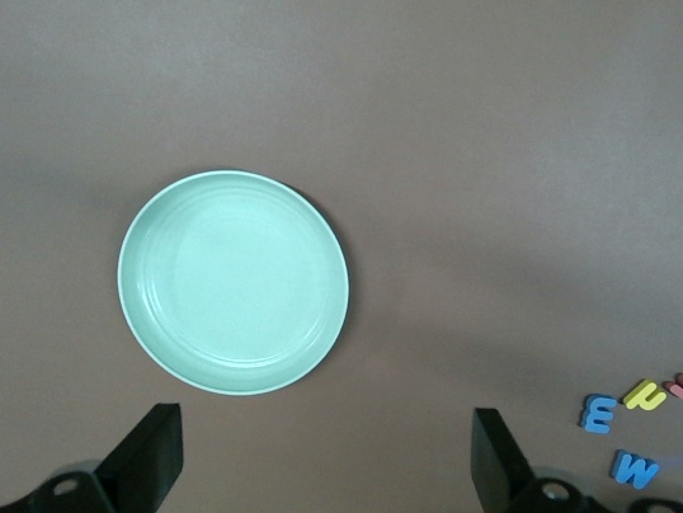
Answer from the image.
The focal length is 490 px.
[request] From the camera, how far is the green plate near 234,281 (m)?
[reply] 0.442m or so.
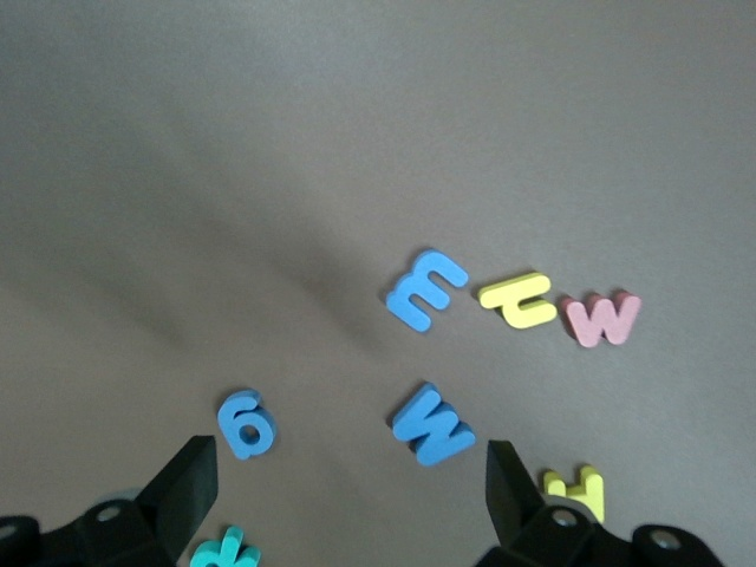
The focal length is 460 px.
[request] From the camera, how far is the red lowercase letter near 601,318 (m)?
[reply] 0.219m or so.
